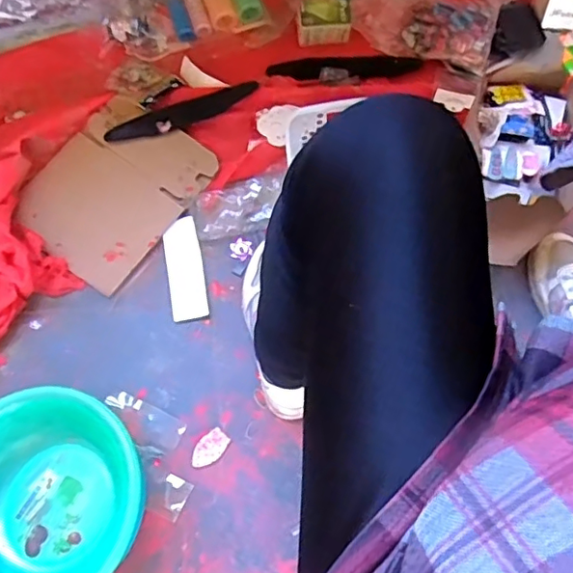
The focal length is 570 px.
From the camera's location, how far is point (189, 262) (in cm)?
80.9

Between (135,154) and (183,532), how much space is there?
533mm

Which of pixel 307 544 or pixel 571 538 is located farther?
pixel 307 544

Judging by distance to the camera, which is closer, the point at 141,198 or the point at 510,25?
the point at 141,198

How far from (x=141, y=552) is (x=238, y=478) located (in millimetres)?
145

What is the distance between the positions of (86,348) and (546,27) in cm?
86.8

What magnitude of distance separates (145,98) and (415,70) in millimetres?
428

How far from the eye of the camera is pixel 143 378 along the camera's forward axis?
2.533 ft

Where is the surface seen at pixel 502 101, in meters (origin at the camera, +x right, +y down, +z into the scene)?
(0.274, -0.235, 0.726)

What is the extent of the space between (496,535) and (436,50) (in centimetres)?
87.3

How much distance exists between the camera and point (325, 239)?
37.0 centimetres

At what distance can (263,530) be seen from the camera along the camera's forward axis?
0.712 m

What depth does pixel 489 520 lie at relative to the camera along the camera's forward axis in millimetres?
191

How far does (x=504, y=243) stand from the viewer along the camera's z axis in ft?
2.488

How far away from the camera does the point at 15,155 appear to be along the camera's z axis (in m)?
0.808

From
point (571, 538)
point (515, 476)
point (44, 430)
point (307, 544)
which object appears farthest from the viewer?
point (44, 430)

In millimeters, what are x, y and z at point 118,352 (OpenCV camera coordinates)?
(-230, 90, 779)

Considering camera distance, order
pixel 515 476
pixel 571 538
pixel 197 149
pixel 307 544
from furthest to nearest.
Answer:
pixel 197 149, pixel 307 544, pixel 515 476, pixel 571 538

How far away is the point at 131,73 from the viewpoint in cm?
90.0

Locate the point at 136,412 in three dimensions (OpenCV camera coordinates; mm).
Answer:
(-198, 166, 756)

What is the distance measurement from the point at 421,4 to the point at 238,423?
727 millimetres

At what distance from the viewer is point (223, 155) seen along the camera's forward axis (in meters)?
0.889

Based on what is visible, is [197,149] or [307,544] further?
[197,149]
